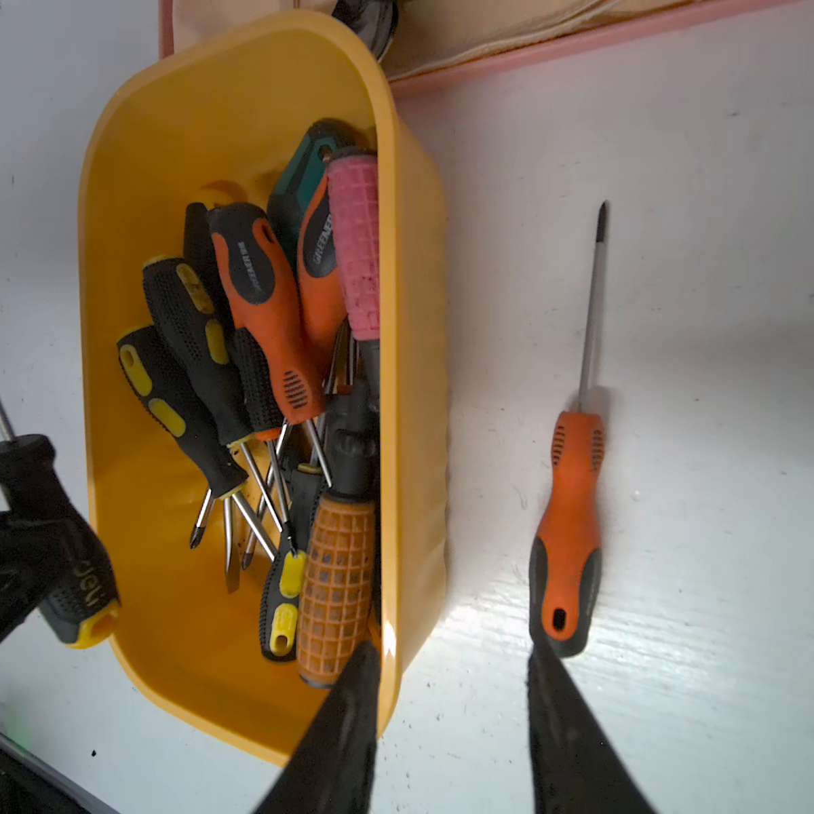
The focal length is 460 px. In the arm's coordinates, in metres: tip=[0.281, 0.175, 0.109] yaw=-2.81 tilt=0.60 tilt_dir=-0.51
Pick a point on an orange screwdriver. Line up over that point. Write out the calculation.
Orange screwdriver: pixel (564, 549)
Where the gripper would land: (537, 548)
Gap right in the picture ≈ 0.010 m
Gap up in the picture ≈ 0.001 m
Picture right, in the arm's axes = (cos(yaw), sin(yaw)) = (cos(-2.81), sin(-2.81)) = (-0.946, -0.326)
Picture up, in the arm's axes = (-sin(yaw), cos(yaw)) = (0.326, -0.946)
Move = gap right · picture right + gap up · picture up = 0.010 · (-0.946, -0.326) + 0.001 · (0.326, -0.946) = (-0.009, -0.004) m
New position = tip + move = (0.281, 0.175) + (-0.009, -0.004) = (0.272, 0.171) m
Length of the move = √((-0.009)² + (-0.004)²) = 0.010 m
Lined up to begin with (within 0.02 m)? 0.010 < 0.02, so yes
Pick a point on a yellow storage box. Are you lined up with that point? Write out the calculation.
Yellow storage box: pixel (211, 117)
Where the gripper would land: (537, 548)
Gap right in the picture ≈ -0.141 m
Gap up in the picture ≈ 0.164 m
Picture right, in the arm's axes = (cos(yaw), sin(yaw)) = (cos(-2.81), sin(-2.81)) = (-0.946, -0.326)
Picture up, in the arm's axes = (-sin(yaw), cos(yaw)) = (0.326, -0.946)
Move = gap right · picture right + gap up · picture up = -0.141 · (-0.946, -0.326) + 0.164 · (0.326, -0.946) = (0.187, -0.109) m
New position = tip + move = (0.281, 0.175) + (0.187, -0.109) = (0.468, 0.066) m
Length of the move = √(0.187² + (-0.109)²) = 0.216 m
Lined up (within 0.02 m)? 0.216 ≥ 0.02, so no
